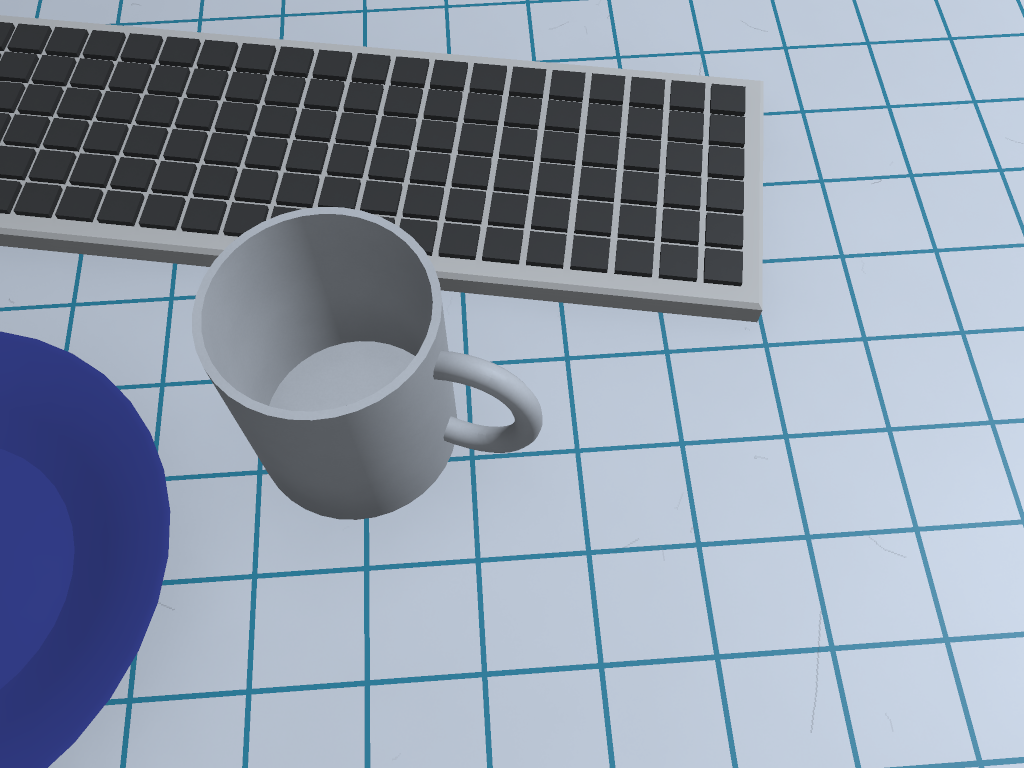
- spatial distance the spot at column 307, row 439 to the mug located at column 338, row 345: 0.106 meters
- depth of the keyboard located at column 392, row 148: 0.448 meters
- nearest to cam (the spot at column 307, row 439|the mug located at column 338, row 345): the spot at column 307, row 439
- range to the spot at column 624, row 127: 0.453 meters
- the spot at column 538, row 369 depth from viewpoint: 0.411 meters
